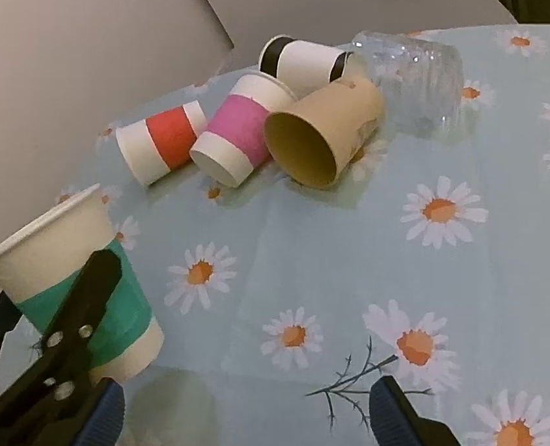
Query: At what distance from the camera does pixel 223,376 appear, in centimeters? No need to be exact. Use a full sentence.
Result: The camera sees pixel 223,376 at a depth of 24 centimeters.
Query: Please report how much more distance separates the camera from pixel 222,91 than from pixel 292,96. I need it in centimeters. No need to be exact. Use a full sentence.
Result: The range offset of pixel 222,91 beyond pixel 292,96 is 17 centimeters.
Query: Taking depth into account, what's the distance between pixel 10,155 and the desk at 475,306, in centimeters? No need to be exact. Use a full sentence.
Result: The actual distance between pixel 10,155 and the desk at 475,306 is close to 90 centimeters.
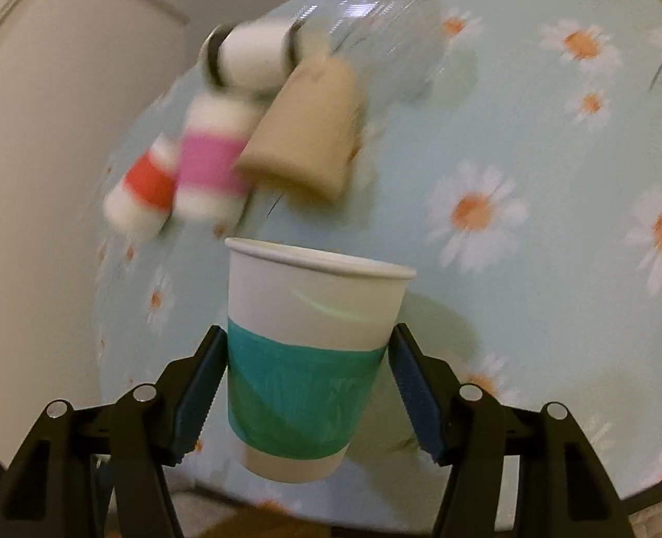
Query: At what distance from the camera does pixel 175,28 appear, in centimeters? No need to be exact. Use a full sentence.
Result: The camera sees pixel 175,28 at a depth of 99 centimeters.
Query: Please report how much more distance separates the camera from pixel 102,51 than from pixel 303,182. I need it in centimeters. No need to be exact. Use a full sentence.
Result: The range offset of pixel 102,51 beyond pixel 303,182 is 51 centimeters.
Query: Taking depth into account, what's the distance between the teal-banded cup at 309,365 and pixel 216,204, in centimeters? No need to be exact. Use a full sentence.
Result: The actual distance between the teal-banded cup at 309,365 and pixel 216,204 is close to 16 centimeters.
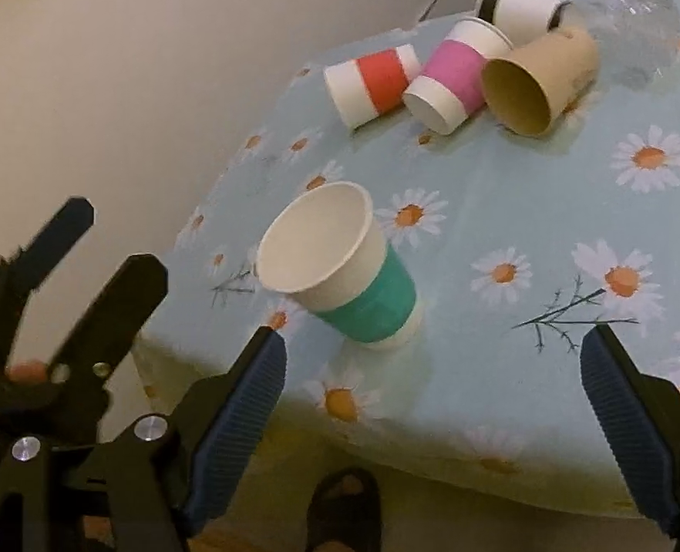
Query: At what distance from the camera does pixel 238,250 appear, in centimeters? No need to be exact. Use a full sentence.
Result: The camera sees pixel 238,250 at a depth of 47 centimeters.
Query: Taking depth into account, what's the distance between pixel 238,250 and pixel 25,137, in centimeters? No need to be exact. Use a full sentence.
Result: The actual distance between pixel 238,250 and pixel 25,137 is close to 49 centimeters.
